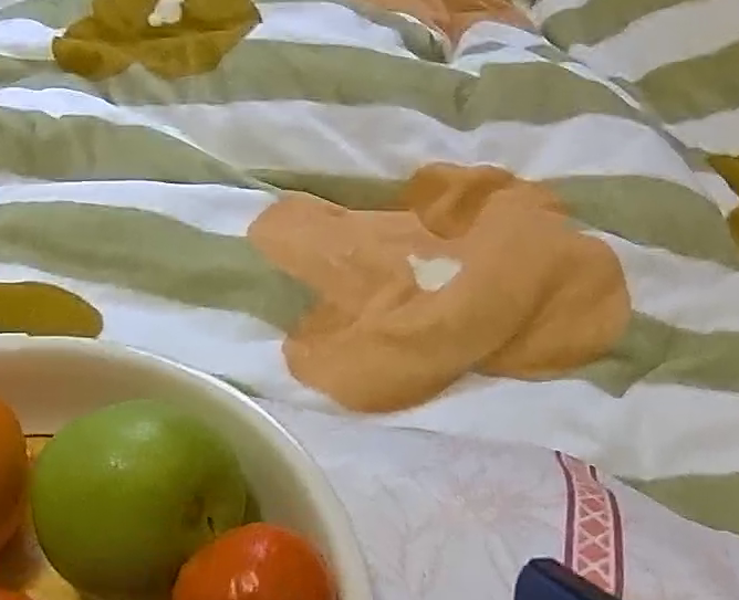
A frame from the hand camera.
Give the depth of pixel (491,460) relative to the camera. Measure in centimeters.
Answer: Around 26.3 cm
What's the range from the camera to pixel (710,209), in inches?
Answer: Around 24.3 in
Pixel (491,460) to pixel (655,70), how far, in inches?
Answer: Around 27.1 in
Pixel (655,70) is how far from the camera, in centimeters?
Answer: Around 82.4 cm
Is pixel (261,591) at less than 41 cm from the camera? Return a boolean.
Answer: True
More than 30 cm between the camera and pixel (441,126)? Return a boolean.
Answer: True
